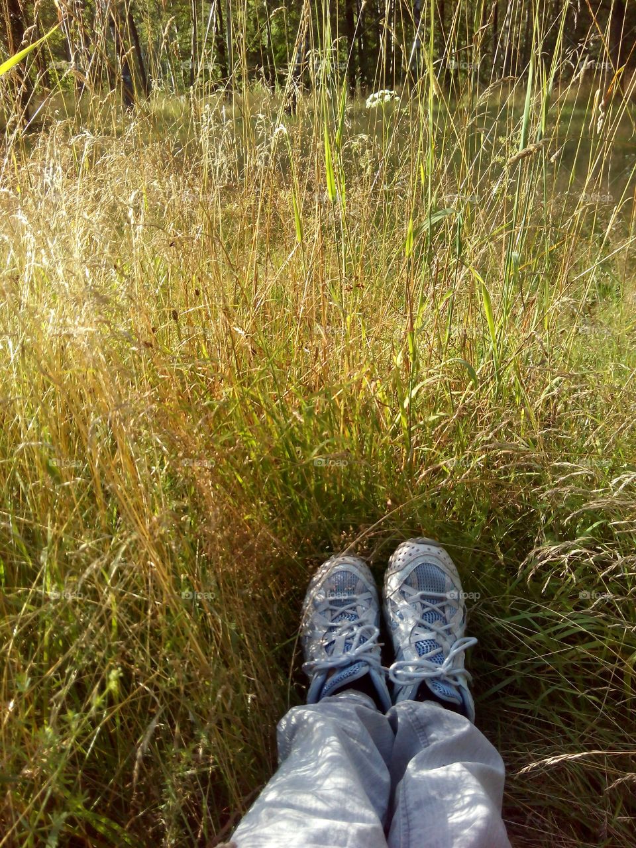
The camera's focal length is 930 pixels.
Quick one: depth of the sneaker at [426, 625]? Roughly 1.145 m
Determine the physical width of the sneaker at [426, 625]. Roughly 0.094 m
